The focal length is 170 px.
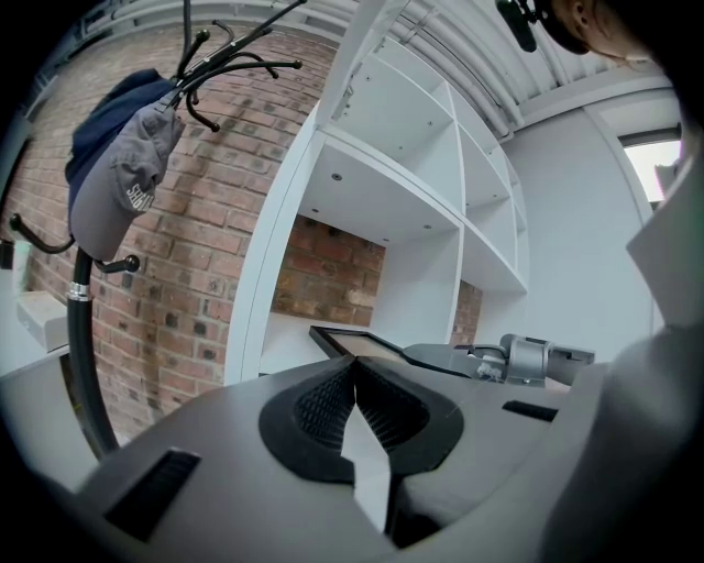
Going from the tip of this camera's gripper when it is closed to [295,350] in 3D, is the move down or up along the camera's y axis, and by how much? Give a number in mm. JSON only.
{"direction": "down", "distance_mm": 34}

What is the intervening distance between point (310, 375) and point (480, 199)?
2.787ft

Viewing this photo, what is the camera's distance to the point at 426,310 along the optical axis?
0.978 feet

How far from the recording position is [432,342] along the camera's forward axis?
266mm

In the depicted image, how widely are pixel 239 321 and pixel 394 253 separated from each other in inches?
15.20

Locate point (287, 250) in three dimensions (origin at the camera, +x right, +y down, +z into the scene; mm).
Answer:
(-180, -79, 440)

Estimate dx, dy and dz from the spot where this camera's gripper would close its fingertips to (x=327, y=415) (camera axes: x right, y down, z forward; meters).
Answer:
(-0.021, 0.018, -0.037)

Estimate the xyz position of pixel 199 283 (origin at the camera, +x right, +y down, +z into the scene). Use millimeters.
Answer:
(-396, 12, 341)

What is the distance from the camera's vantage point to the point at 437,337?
0.262 meters

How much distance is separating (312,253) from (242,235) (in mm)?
199

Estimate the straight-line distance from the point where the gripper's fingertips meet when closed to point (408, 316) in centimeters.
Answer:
25.2

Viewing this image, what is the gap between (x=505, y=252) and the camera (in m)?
0.494

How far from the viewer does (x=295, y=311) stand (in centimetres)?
45.0

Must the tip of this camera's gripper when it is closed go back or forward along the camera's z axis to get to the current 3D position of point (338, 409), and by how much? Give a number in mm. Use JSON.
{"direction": "back", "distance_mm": 28}

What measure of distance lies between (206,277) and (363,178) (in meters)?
0.439

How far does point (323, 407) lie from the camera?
0.234ft

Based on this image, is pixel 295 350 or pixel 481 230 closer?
pixel 295 350

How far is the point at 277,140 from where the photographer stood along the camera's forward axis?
0.415 meters

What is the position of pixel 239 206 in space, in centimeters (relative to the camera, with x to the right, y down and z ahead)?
(-30.9, -19.7, 38.1)

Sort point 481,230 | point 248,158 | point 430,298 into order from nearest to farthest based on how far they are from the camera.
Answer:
point 430,298 → point 248,158 → point 481,230

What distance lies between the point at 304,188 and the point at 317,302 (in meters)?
0.366

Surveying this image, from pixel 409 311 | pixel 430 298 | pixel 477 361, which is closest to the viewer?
pixel 477 361

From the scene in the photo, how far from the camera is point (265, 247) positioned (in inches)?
5.39

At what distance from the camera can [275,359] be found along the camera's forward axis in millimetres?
147

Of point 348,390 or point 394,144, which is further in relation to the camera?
point 394,144

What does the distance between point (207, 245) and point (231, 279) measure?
113mm

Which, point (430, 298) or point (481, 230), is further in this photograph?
point (481, 230)
